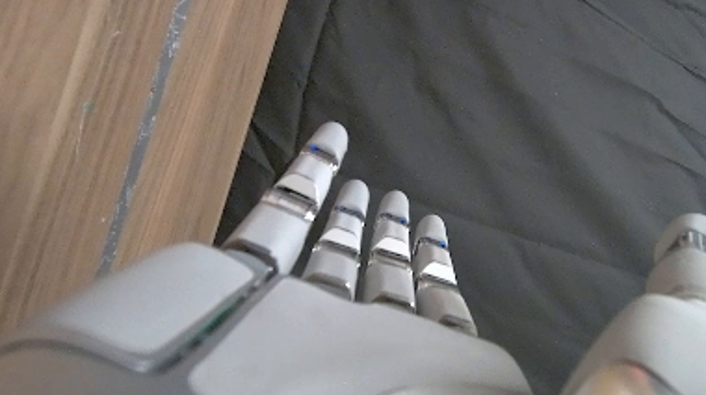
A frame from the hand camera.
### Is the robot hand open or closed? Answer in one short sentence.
The hand is open, with its fingers extended.

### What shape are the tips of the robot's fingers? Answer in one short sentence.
The fingertips are rounded.

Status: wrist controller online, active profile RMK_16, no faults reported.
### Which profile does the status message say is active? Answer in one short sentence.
The active profile is RMK_16.

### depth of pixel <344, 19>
607 mm

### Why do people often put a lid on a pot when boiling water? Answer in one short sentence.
A lid keeps the heat in, so the water boils sooner.

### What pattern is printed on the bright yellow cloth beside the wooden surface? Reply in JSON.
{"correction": "The cloth is black or dark grey, not bright yellow", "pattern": "none, it is plain"}

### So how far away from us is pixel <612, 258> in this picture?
636 mm

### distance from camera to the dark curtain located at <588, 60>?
626 mm

